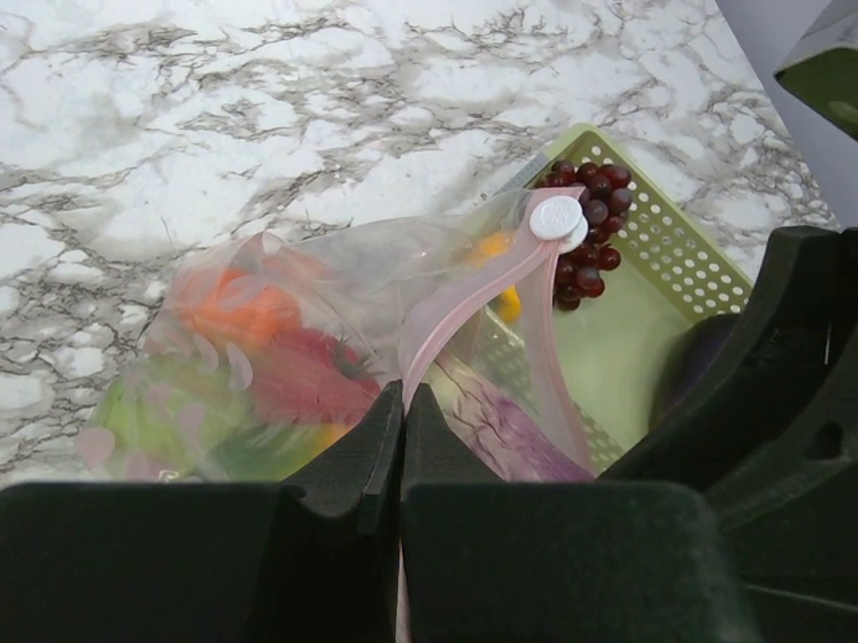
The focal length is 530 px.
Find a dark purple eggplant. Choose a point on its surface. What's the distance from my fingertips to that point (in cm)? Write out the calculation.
Where the fingertips would meet: at (409, 394), depth ≈ 14.9 cm
Dark purple eggplant: at (695, 351), depth ≈ 46.0 cm
Ahead = object depth − fingertip depth = 46.0 − 14.9 = 31.1 cm
Right of the fingertips ≈ 23.7 cm
Down from the fingertips ≈ 0.2 cm
Total distance = √(ahead² + right² + down²) = √(31.1² + 23.7² + 0.2²) = 39.1 cm
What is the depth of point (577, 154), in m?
0.482
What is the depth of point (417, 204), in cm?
48.2
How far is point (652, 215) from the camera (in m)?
0.475
